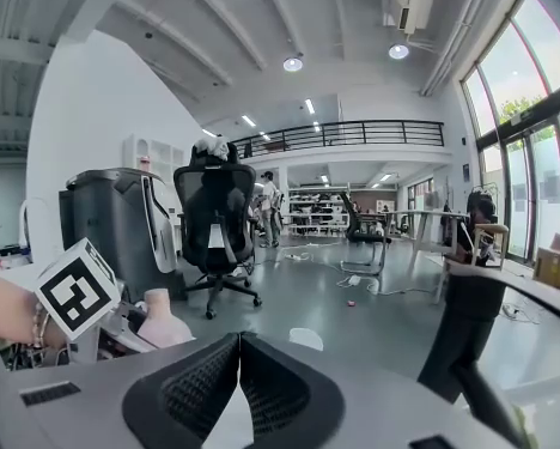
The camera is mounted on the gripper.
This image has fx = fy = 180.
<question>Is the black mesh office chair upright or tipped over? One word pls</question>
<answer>Upright</answer>
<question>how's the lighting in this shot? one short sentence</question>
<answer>It's brightly lit, with daylight from the big windows on the right plus ceiling lights.</answer>
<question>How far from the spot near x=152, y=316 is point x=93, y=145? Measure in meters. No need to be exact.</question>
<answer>2.6</answer>
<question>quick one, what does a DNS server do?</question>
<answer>Translates domain names into IP addresses</answer>
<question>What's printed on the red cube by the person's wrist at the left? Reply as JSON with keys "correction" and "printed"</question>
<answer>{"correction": "the cube is white, not red", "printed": "a black and white square marker pattern"}</answer>
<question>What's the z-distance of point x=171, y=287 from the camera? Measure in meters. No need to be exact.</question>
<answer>1.2</answer>
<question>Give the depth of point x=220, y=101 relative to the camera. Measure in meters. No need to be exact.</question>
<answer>5.8</answer>
